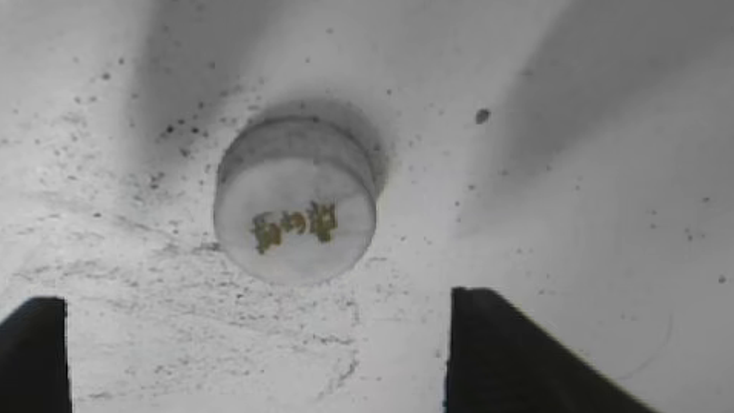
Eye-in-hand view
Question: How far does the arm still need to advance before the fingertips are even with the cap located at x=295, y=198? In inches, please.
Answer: 0.6 in forward.

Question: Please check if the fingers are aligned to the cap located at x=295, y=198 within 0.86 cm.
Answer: Nope.

